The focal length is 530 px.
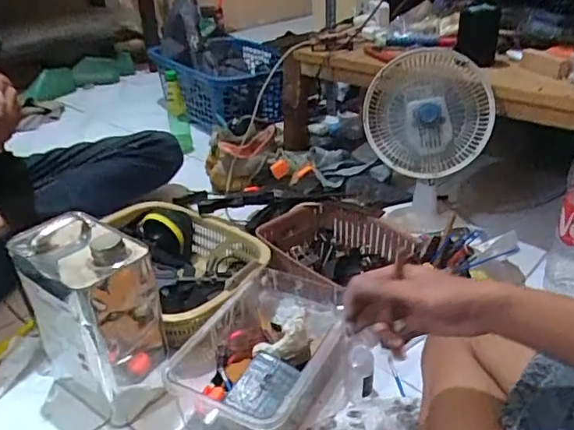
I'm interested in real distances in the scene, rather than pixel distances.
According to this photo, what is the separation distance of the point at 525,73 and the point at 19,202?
1012 mm

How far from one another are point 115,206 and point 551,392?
949 mm

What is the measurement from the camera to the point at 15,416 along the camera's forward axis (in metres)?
0.726

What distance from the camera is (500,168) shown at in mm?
1287

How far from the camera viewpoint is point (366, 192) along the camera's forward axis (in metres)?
1.123

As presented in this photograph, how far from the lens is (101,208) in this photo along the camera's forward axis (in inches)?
46.17

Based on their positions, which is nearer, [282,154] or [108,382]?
[108,382]

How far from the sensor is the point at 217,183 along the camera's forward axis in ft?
4.225

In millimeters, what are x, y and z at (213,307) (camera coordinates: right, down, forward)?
(-107, 134, 769)

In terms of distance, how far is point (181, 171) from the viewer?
1.270m

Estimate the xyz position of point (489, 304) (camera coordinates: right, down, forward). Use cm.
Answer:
(19.0, 8.4, 48.9)

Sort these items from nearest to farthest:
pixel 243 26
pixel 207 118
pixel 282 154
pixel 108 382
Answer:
pixel 108 382 → pixel 282 154 → pixel 207 118 → pixel 243 26

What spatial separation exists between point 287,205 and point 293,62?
16.03 inches

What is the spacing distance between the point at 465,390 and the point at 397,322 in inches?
4.23

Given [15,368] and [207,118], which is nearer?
[15,368]

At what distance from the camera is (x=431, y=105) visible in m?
0.955

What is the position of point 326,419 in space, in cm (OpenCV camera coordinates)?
(5.2, 26.9, 69.3)

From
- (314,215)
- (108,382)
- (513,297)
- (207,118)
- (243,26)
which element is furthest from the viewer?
(243,26)

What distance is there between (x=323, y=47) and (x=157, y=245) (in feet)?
1.842

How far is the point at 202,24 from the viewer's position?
6.991 ft

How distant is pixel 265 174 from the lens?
1214 millimetres

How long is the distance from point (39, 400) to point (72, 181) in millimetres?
508

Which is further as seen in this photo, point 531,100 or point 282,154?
point 282,154
